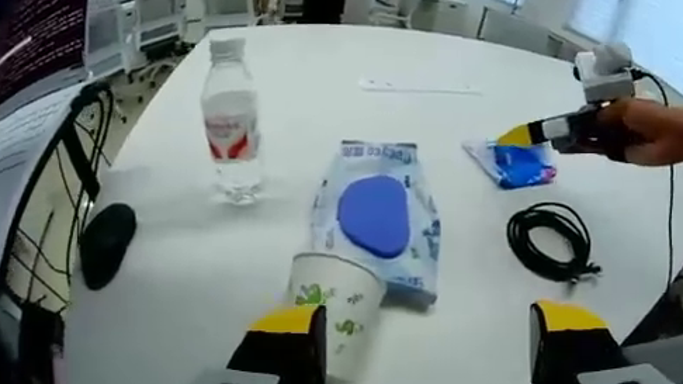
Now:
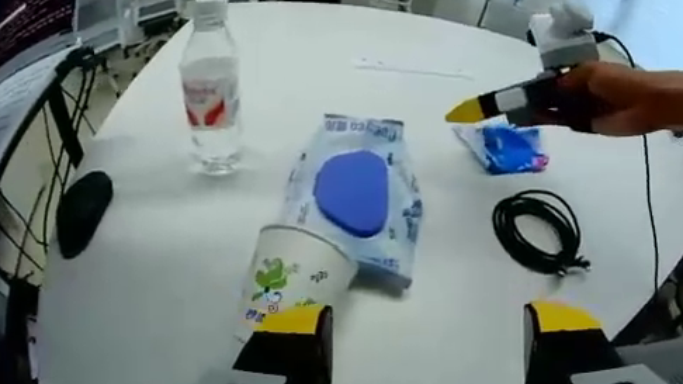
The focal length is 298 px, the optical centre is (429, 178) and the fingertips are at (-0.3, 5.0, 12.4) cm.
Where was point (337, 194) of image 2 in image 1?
[361, 218]
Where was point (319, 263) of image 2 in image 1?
[354, 286]
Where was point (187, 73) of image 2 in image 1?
[209, 109]
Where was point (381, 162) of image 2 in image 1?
[399, 185]
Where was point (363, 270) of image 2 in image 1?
[391, 290]
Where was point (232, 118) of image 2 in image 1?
[255, 151]
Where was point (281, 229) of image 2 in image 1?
[314, 257]
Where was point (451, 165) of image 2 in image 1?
[464, 183]
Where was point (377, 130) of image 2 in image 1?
[392, 153]
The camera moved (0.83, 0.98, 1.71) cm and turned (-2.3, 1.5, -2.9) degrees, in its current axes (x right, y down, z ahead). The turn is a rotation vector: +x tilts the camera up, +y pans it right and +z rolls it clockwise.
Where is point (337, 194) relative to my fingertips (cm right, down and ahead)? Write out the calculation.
Same point in image 1: (361, 218)
Lens distortion: too large to triangulate
Estimated depth ≈ 26.4 cm
Right of the camera ≈ -8.4 cm
Down from the camera ≈ 1.5 cm
From the fingertips = (right, down, depth) − fingertips = (-8.4, 1.5, 26.4) − (-0.3, 5.0, 12.4) = (-8.1, -3.5, 14.0) cm
If I closed now, would that point be between the fingertips? no
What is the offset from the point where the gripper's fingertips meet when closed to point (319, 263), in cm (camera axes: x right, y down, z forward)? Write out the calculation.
Same point in image 1: (354, 286)
Lens distortion: too large to triangulate
Estimated depth ≈ 16.5 cm
Right of the camera ≈ -6.6 cm
Down from the camera ≈ 5.1 cm
From the fingertips = (right, down, depth) − fingertips = (-6.6, 5.1, 16.5) − (-0.3, 5.0, 12.4) = (-6.3, 0.1, 4.1) cm
If I closed now, would that point be between the fingertips? no
